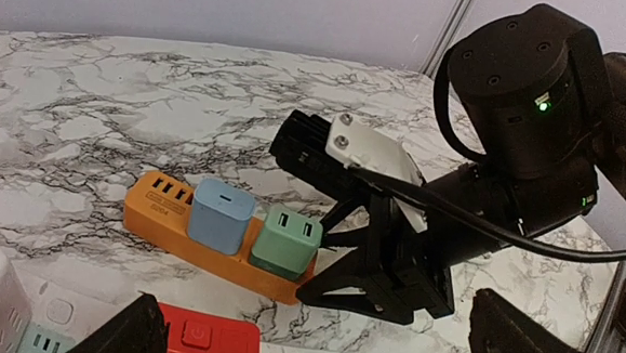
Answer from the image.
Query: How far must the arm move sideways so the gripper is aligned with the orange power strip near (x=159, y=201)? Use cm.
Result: Close to 12.3 cm left.
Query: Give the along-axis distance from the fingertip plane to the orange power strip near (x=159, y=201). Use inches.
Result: Still 6.1 in.
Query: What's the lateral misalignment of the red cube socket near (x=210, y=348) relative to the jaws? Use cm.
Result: Should be 4.7 cm left.
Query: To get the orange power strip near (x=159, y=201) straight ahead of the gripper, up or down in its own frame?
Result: You'd move down.
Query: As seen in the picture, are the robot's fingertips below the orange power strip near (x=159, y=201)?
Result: Yes.
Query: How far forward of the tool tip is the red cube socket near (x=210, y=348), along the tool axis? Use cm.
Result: 2.2 cm along the approach axis.
